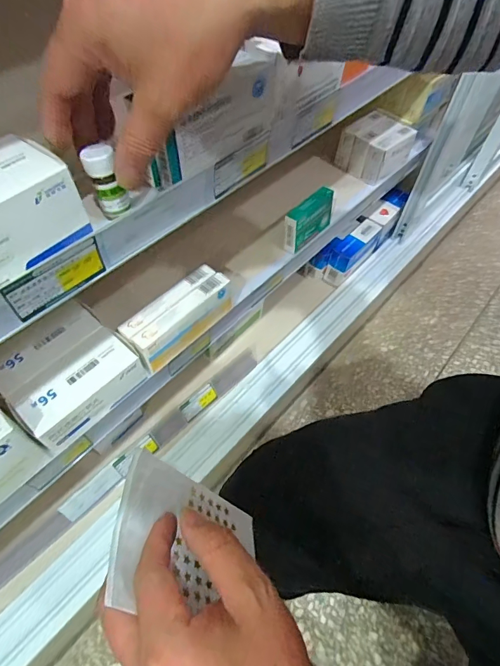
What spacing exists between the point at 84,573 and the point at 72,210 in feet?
1.719

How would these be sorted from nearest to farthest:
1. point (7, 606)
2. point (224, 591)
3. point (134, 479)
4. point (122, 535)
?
1. point (224, 591)
2. point (122, 535)
3. point (134, 479)
4. point (7, 606)

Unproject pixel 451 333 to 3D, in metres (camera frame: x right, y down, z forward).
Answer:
(0.470, 0.001, 0.917)

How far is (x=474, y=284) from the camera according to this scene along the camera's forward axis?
101.6 cm

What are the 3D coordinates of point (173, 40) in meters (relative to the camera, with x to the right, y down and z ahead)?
(-0.038, -0.146, 0.197)

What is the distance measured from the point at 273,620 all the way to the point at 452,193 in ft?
3.732

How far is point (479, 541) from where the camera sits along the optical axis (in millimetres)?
338

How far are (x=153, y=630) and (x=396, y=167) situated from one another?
74.3 cm

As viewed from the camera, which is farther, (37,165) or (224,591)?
(37,165)

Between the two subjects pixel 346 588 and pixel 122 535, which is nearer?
pixel 122 535

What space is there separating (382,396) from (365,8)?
728 mm

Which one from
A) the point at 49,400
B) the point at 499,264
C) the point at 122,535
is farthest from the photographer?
the point at 499,264

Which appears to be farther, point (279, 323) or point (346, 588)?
point (279, 323)

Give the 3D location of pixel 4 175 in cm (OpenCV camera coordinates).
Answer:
(-14.6, -9.4, 23.4)

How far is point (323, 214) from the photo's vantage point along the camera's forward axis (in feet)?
1.939

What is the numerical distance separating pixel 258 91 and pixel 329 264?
52.4 cm

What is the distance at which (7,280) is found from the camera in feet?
0.808

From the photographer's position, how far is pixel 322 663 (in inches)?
22.59

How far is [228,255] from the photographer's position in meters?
0.602

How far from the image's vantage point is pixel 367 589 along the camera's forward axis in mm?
385

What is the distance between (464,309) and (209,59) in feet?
3.078

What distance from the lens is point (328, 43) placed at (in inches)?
9.12

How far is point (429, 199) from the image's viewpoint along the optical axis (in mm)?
1005
